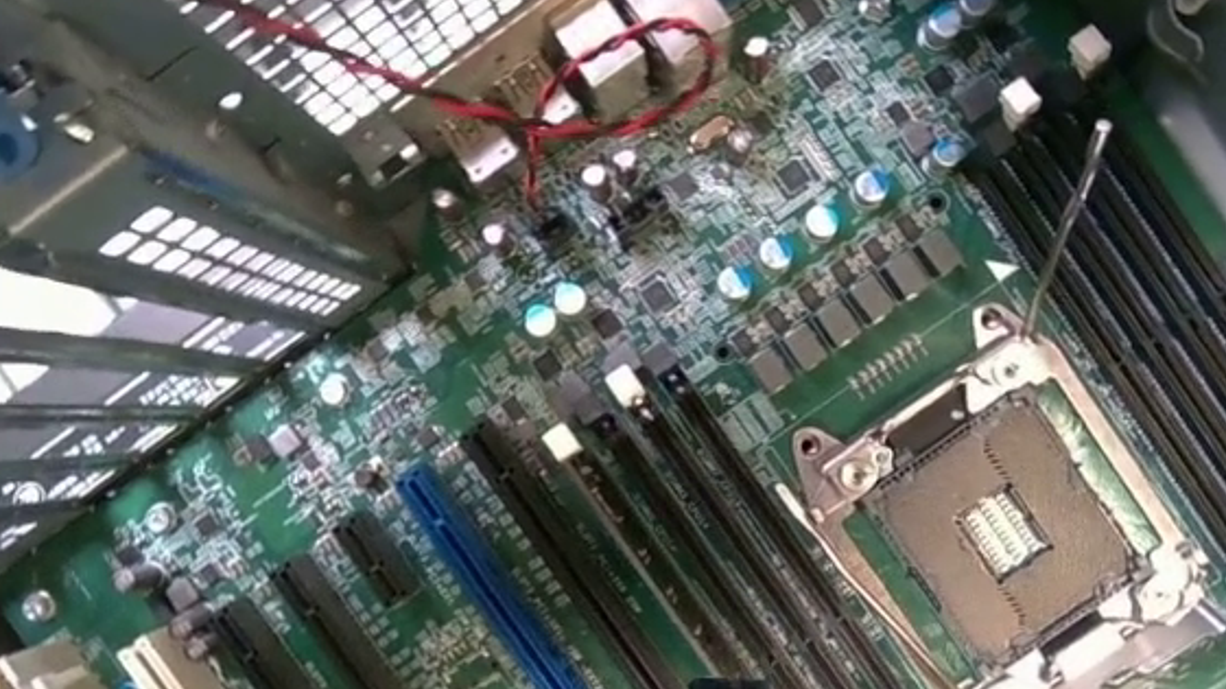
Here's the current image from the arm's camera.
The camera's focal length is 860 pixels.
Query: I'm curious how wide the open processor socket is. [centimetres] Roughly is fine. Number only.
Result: 8
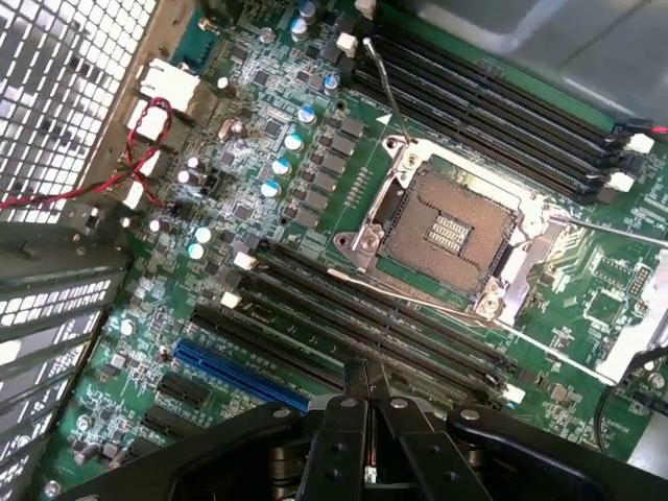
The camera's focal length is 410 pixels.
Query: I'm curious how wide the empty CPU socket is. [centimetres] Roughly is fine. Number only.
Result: 6
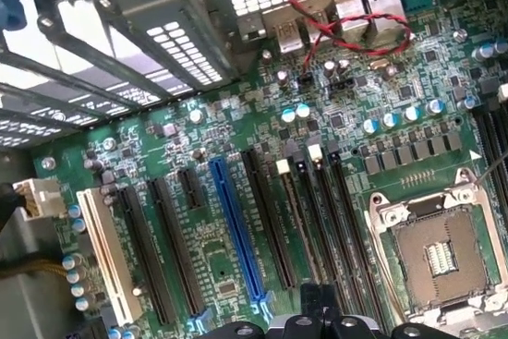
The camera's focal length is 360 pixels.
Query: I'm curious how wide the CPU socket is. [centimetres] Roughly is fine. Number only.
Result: 8
